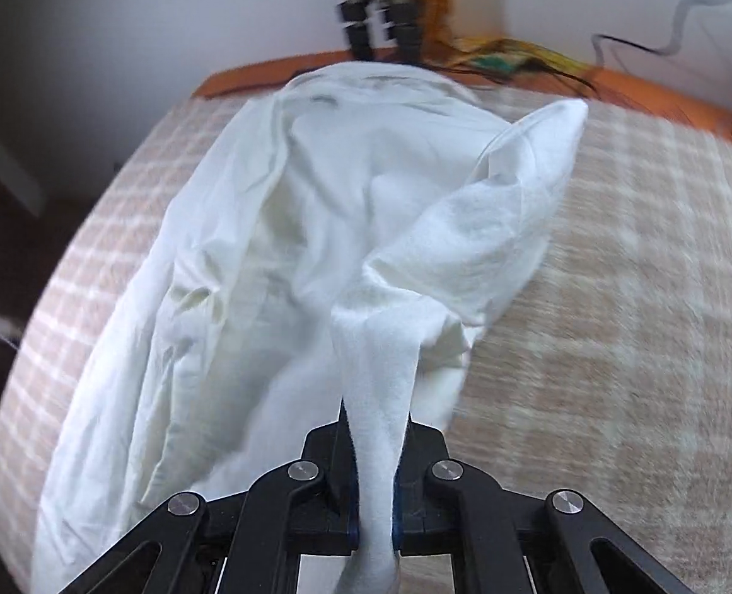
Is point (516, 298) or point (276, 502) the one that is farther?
point (516, 298)

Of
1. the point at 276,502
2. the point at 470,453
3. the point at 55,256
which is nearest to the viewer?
the point at 276,502

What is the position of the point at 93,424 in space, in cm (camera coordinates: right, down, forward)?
(-16.0, 7.5, 17.8)

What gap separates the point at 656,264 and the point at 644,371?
67mm

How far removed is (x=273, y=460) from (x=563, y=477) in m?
0.13

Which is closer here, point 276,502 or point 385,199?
point 276,502

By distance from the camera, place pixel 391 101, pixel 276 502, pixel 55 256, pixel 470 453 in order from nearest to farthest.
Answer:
pixel 276 502, pixel 470 453, pixel 391 101, pixel 55 256

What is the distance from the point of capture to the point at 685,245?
0.576ft

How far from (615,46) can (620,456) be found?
13.74 inches

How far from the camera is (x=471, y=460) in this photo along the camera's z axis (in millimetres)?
149

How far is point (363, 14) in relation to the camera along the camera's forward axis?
27.8 cm

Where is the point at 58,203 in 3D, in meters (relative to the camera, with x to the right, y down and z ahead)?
(-1.090, -0.330, 1.027)

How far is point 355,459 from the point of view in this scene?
0.285 ft

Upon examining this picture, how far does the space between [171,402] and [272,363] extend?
0.06 m

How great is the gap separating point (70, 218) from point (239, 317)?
1.19m

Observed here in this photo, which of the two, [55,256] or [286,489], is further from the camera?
[55,256]

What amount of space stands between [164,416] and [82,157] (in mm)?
943

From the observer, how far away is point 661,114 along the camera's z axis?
0.23 meters

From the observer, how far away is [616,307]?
16.9 cm

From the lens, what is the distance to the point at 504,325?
0.18 meters

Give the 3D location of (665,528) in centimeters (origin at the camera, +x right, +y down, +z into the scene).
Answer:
(13.6, 10.6, 11.3)

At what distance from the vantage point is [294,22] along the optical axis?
0.35 meters

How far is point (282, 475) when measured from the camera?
7.7cm
